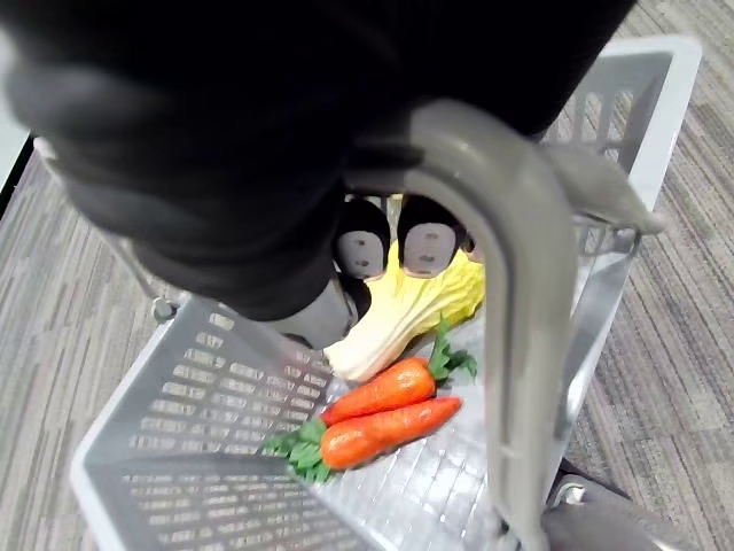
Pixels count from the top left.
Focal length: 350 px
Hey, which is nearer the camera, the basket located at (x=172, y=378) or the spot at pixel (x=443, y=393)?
the basket located at (x=172, y=378)
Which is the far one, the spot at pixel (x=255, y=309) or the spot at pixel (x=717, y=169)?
the spot at pixel (x=717, y=169)
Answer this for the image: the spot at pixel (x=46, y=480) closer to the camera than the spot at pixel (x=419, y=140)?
no
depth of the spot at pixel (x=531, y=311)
2.8 in
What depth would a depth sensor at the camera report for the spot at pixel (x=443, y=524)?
13.0 in
